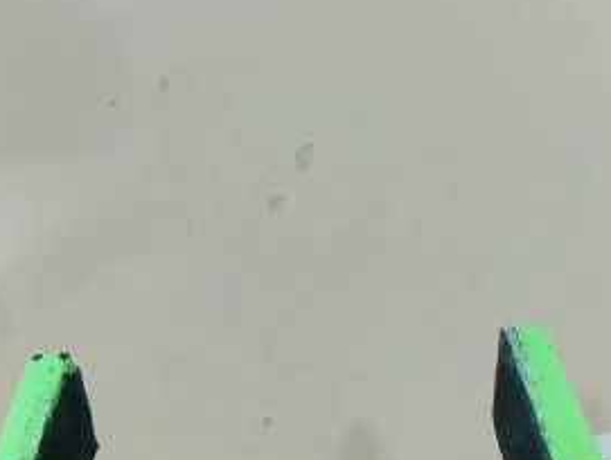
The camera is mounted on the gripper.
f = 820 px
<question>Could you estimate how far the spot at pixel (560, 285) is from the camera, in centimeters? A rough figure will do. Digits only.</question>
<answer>30</answer>
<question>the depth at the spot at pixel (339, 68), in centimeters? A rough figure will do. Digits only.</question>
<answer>34</answer>
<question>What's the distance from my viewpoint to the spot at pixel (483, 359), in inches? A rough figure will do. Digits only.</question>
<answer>12</answer>
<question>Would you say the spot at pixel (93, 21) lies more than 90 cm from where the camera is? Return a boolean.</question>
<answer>False</answer>
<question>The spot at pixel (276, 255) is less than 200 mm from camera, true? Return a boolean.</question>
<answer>False</answer>
